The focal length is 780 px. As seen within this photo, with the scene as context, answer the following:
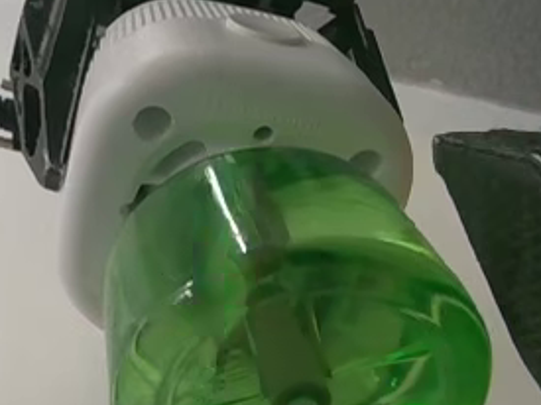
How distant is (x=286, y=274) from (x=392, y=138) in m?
0.04

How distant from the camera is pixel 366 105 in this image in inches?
4.91

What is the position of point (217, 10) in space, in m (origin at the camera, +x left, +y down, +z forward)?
(0.009, -0.032, 0.130)

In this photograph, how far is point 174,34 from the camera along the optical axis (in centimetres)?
11.9

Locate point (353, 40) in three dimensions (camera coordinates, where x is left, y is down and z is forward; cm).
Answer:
(-1.9, -3.9, 19.0)

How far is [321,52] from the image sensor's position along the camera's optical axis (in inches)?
4.93

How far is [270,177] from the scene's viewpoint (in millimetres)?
112

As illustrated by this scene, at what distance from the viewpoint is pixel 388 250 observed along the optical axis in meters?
0.10

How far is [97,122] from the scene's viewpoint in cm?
11.6

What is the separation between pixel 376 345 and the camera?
10.4 centimetres

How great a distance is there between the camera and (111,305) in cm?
11.1

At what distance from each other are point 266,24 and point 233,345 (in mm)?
56

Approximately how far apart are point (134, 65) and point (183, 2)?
2.5 cm

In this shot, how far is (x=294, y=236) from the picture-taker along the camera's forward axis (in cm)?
9.6

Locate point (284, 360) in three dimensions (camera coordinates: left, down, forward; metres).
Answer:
(-0.001, 0.019, 0.096)
